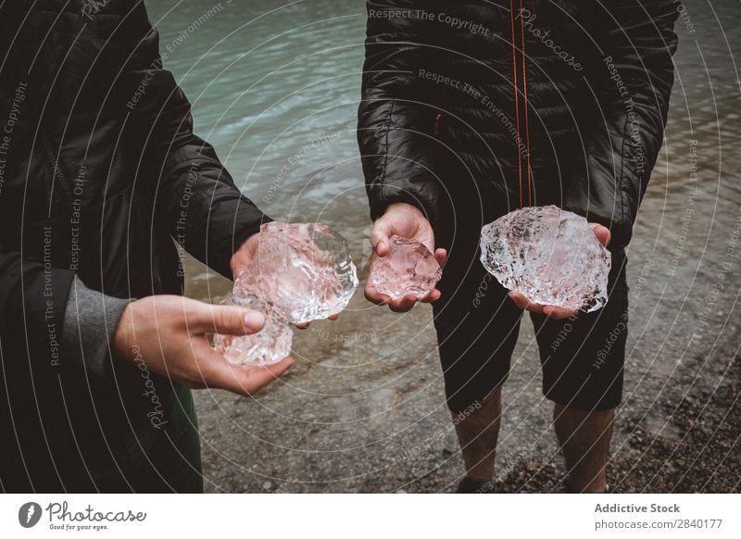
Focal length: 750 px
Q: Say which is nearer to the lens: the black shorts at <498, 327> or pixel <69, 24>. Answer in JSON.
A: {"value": "pixel <69, 24>"}
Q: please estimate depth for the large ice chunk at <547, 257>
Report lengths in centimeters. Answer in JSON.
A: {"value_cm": 123.0}
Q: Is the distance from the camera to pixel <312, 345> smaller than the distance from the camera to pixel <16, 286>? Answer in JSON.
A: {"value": false}
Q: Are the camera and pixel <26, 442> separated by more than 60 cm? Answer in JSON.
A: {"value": true}
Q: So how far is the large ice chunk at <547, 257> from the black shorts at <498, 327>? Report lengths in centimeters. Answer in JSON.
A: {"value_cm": 18.1}
